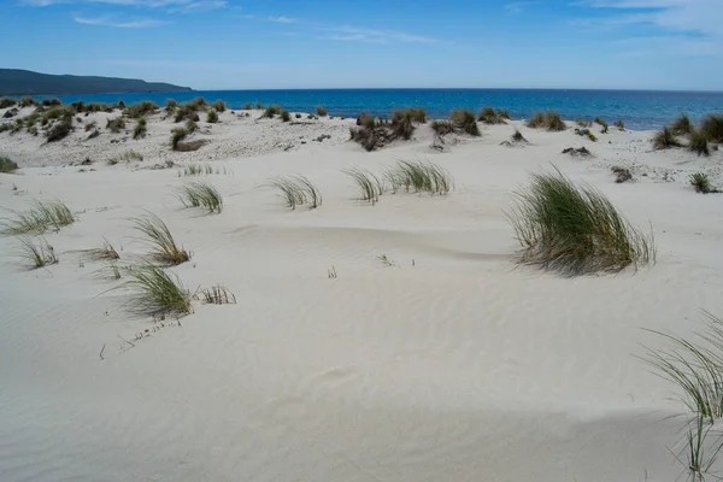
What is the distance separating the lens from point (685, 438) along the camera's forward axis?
2520 mm

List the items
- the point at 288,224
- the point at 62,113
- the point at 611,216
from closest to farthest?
the point at 611,216 < the point at 288,224 < the point at 62,113

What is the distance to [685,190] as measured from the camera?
9422 mm

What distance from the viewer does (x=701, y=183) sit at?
926cm

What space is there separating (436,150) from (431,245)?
9.63m

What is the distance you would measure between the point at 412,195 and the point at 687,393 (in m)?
6.32

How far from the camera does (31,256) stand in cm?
659

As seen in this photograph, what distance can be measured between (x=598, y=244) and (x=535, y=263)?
2.39 ft

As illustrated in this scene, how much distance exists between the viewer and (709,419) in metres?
2.57

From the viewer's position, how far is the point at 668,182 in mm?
10234

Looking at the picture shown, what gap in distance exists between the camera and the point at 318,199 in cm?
925

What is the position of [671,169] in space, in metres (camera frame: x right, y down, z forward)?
(7.78, -1.80, 11.75)

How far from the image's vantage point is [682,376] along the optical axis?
3.02m

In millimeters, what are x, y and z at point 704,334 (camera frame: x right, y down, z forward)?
(2783, 758, 3803)

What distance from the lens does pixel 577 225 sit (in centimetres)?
543

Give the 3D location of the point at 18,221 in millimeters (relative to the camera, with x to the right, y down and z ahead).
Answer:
(-6484, -376, 8859)

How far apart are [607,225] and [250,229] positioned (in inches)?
205

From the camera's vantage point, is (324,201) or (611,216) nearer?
(611,216)

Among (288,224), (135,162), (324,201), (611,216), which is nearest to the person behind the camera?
(611,216)

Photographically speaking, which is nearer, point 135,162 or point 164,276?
point 164,276

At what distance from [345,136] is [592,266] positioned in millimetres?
14604

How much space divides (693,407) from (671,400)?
0.51 feet

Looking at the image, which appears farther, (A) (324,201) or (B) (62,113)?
(B) (62,113)
